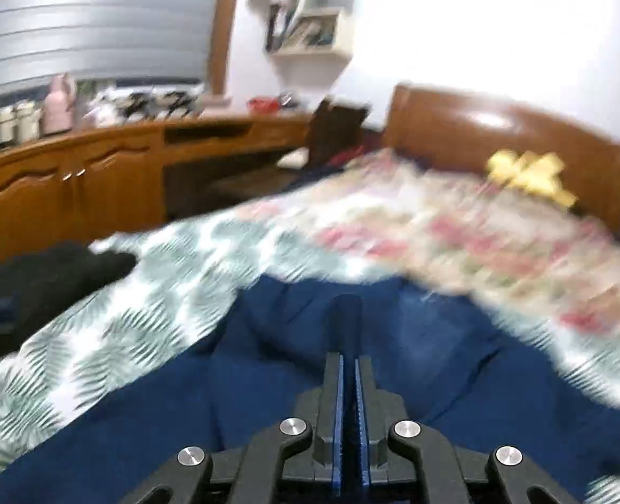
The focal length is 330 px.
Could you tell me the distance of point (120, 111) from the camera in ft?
3.834

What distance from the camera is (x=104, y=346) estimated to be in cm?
34.2

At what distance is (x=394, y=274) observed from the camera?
603mm

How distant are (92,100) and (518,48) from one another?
7.309 feet

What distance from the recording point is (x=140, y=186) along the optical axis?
112.2 centimetres

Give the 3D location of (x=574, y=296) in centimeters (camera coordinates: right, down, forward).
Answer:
(58.9, 8.9, 55.7)

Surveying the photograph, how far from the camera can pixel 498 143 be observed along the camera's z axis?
4.827ft

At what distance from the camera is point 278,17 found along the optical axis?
179.4 cm

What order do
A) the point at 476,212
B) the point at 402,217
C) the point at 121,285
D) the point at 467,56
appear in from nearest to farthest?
the point at 121,285
the point at 402,217
the point at 476,212
the point at 467,56

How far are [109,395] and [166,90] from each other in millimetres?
1745

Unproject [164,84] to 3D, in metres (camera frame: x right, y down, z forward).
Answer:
(-0.809, -0.919, 1.502)

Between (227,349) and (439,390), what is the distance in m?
0.244

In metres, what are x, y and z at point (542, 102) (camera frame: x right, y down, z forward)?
(1.241, -0.868, 1.341)

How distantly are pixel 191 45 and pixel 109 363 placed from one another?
1824 millimetres

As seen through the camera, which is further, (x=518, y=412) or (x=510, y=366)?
(x=510, y=366)

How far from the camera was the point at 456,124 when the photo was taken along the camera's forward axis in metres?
1.581

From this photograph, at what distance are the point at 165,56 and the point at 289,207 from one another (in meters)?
1.273

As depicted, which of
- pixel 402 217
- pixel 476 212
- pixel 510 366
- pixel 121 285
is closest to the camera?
pixel 510 366

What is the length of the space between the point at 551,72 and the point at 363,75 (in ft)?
3.796

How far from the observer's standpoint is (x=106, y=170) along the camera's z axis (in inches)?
38.38

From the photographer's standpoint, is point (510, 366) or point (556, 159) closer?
point (510, 366)

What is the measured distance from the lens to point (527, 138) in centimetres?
138.0

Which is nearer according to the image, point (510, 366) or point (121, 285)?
point (510, 366)
